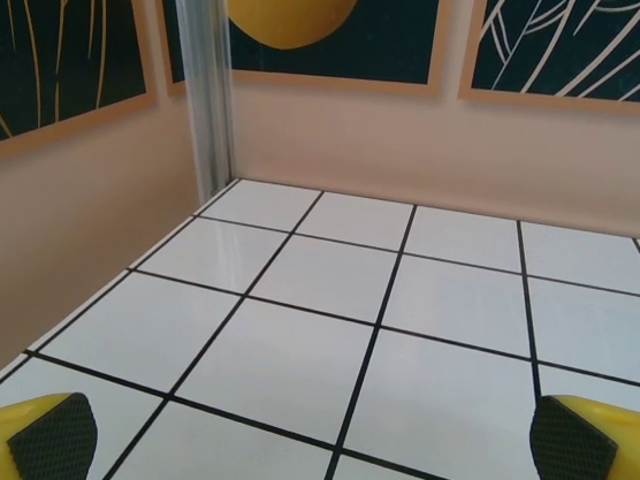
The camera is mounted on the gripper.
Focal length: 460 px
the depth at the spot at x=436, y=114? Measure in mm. Looks like 467 mm.
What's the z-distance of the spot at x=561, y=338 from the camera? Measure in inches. Its depth is about 12.1 in.
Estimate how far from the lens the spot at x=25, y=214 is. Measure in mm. It's roughly 320 mm from the lens.
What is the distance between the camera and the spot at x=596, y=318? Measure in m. The depth is 0.326 m.
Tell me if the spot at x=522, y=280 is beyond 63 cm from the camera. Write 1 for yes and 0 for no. 0
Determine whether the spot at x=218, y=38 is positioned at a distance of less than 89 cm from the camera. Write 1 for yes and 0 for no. 1
